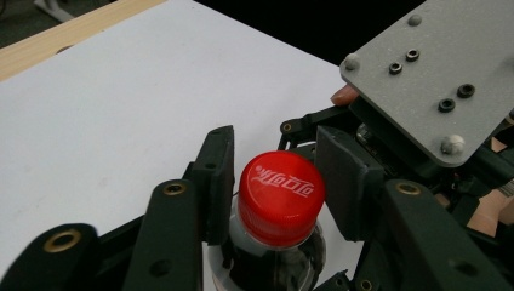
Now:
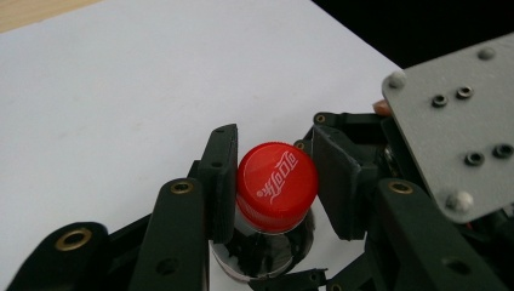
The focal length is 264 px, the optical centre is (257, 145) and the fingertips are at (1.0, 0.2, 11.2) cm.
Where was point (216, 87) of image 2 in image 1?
[176, 124]
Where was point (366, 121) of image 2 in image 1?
[330, 115]
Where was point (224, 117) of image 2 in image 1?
[192, 150]
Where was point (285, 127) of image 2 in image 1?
[253, 146]
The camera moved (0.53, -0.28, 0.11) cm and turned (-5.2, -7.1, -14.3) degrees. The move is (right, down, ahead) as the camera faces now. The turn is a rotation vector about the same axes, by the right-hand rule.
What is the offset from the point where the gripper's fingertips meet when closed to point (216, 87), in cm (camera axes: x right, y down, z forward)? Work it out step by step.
Match in image 1: (176, 124)
Lens distortion: small
Corrected for the turn = (176, 124) rotated by (5.2, 7.1, 14.3) degrees = (220, 86)
Disparity in x = 220 − 216 = 4 px, too small to triangulate
Depth by eye ≈ 35.0 cm
Right of the camera = (x − centre x) × depth ÷ focal length = (216 − 257) × 35.0 ÷ 264 = -5.4 cm
Down from the camera = (y − centre y) × depth ÷ focal length = (87 − 145) × 35.0 ÷ 264 = -7.7 cm
From the fingertips = (right, down, depth) − fingertips = (-5.4, -7.7, 35.0) − (1.0, 0.2, 11.2) = (-6.4, -7.9, 23.8) cm
Would the fingertips close on that exact spot? no
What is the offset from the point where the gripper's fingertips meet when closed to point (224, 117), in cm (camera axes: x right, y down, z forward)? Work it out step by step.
Match in image 1: (192, 150)
Lens distortion: small
Corrected for the turn = (192, 150) rotated by (5.2, 7.1, 14.3) degrees = (229, 114)
Disparity in x = 229 − 224 = 5 px, too small to triangulate
Depth by eye ≈ 33.3 cm
Right of the camera = (x − centre x) × depth ÷ focal length = (224 − 257) × 33.3 ÷ 264 = -4.2 cm
Down from the camera = (y − centre y) × depth ÷ focal length = (117 − 145) × 33.3 ÷ 264 = -3.5 cm
From the fingertips = (right, down, depth) − fingertips = (-4.2, -3.5, 33.3) − (1.0, 0.2, 11.2) = (-5.2, -3.7, 22.1) cm
Would the fingertips close on that exact spot? no
